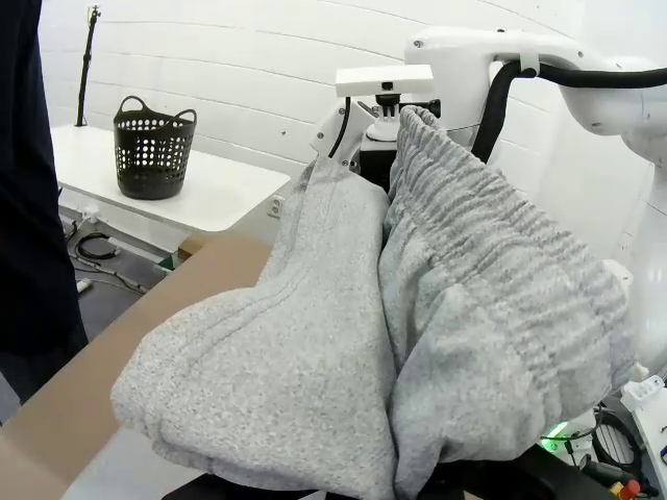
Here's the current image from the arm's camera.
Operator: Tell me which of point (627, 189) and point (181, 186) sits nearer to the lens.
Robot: point (181, 186)
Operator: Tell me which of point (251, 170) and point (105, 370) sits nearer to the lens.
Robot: point (105, 370)
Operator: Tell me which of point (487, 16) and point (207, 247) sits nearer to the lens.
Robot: point (207, 247)
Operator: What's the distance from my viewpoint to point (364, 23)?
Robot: 1.42 m
